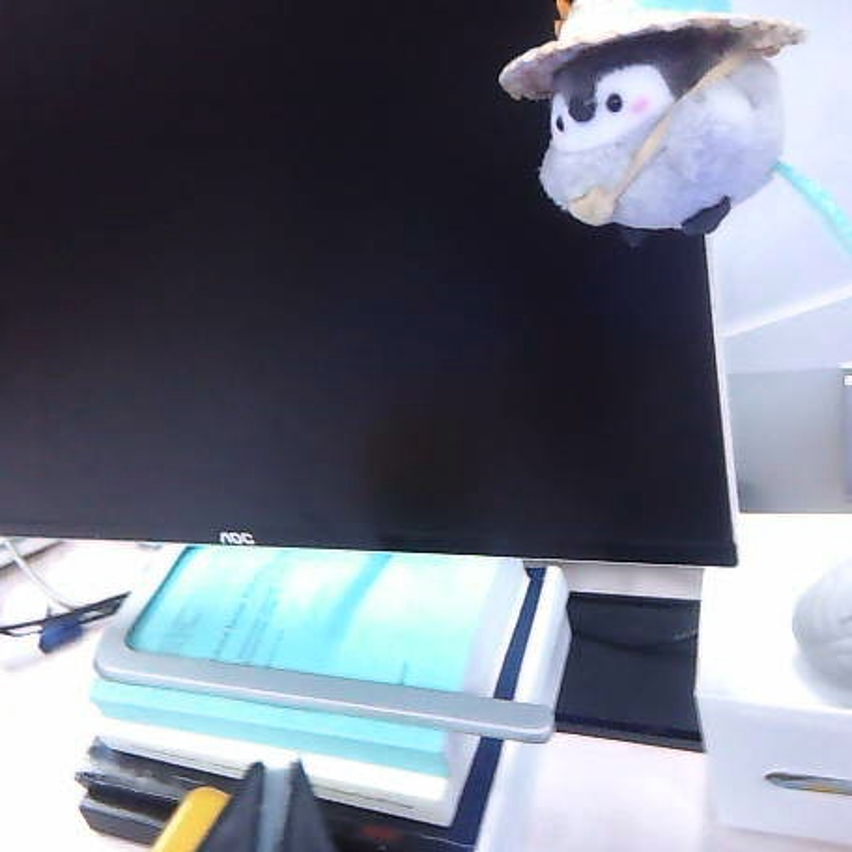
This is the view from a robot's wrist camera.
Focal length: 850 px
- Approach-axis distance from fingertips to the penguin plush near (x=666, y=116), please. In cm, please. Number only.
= 16
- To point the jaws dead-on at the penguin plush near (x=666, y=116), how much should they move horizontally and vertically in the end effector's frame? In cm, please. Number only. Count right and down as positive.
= (8, -4)
